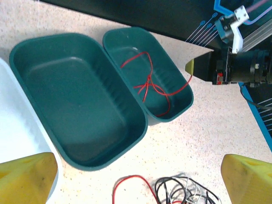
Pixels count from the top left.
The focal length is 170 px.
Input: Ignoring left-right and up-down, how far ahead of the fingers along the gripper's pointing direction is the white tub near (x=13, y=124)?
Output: 15 centimetres
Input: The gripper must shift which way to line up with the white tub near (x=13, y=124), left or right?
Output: left
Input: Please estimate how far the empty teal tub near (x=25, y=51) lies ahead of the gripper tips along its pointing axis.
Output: 21 centimetres
